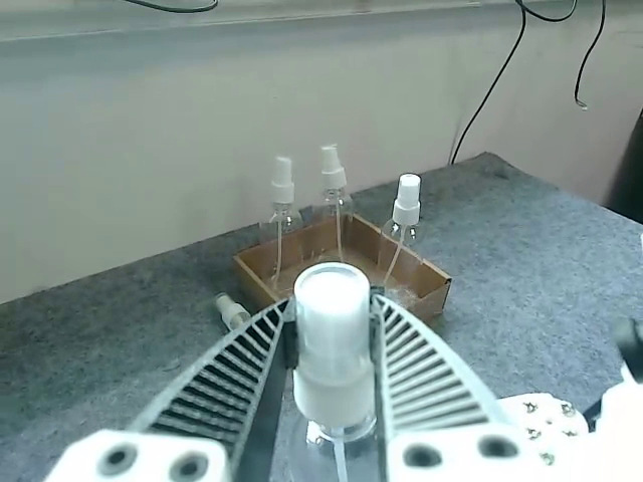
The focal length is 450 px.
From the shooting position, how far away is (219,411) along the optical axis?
93 mm

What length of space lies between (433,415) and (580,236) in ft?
2.505

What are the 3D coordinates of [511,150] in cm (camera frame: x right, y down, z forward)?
(42.3, -20.0, 100.9)

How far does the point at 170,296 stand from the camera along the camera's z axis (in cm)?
60.5

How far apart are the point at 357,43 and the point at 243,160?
0.801 feet

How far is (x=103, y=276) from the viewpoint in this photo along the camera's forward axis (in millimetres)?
639

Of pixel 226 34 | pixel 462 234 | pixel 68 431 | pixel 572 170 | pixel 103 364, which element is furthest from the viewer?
pixel 572 170

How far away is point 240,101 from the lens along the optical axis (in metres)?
0.636

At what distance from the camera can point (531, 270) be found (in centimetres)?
66.8

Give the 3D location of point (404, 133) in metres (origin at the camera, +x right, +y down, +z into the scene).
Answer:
(0.152, -0.196, 0.826)

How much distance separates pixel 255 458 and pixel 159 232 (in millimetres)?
625

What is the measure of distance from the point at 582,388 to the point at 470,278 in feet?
0.650

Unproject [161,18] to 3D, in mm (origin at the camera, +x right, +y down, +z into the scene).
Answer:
(-186, -259, 532)

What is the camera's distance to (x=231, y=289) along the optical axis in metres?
0.615

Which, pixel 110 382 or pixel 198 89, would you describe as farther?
pixel 198 89

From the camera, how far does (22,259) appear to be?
1.936ft

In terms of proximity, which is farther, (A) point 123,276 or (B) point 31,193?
(A) point 123,276

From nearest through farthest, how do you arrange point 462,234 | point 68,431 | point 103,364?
point 68,431 → point 103,364 → point 462,234

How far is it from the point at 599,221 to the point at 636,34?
1.841 feet

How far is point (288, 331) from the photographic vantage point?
0.430ft

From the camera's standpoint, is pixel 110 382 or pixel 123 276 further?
pixel 123 276

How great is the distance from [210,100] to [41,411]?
0.416 metres

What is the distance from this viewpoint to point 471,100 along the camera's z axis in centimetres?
87.2
